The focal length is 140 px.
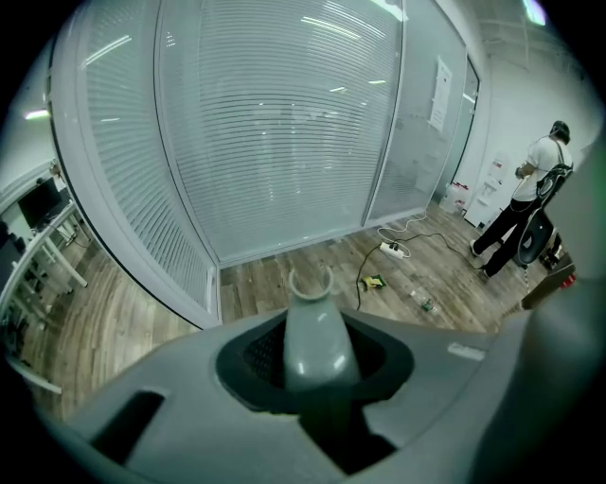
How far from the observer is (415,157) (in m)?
1.113

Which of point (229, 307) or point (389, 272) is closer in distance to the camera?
point (229, 307)

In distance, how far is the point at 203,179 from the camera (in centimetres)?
62.8

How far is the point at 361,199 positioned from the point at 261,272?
103.0 cm

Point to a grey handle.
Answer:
(311, 331)

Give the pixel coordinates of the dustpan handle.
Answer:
(310, 307)

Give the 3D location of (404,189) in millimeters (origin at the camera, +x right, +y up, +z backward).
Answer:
(1103, 554, -1362)

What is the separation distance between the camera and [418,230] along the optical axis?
1.497 meters

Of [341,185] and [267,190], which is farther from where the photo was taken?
[341,185]

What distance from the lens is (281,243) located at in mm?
1152

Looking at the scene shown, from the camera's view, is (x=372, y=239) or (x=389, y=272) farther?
(x=372, y=239)

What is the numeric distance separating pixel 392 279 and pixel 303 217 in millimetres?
833

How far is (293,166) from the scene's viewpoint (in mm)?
794

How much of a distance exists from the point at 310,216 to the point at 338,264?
43.5 cm

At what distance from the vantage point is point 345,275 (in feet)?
3.302

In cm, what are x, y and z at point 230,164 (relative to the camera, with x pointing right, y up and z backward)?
(-39.1, 39.2, -64.5)

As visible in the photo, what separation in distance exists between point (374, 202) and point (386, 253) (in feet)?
1.661

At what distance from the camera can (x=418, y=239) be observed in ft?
4.435

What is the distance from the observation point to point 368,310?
2.624 ft
